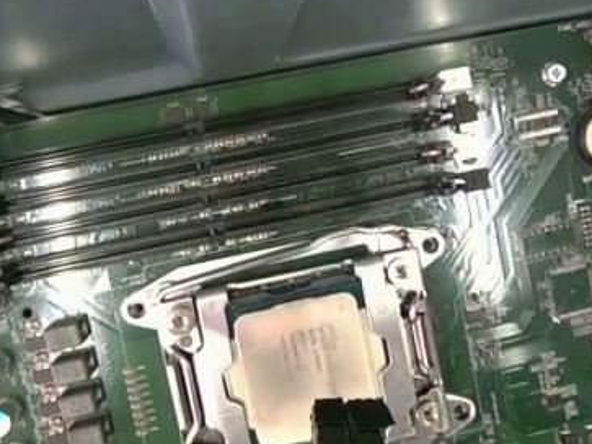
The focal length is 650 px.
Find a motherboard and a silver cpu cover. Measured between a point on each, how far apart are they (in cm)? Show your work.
Motherboard: at (57, 315), depth ≈ 19.4 cm
Silver cpu cover: at (351, 337), depth ≈ 19.7 cm
Gap across the image ≈ 8.9 cm
Depth gap = 19.7 − 19.4 = 0.3 cm
Total distance = √(gap across the image² + depth gap²) = √(8.9² + 0.3²) = 8.9 cm
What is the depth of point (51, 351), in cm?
18.9
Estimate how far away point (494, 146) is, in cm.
21.0
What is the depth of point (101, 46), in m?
0.144
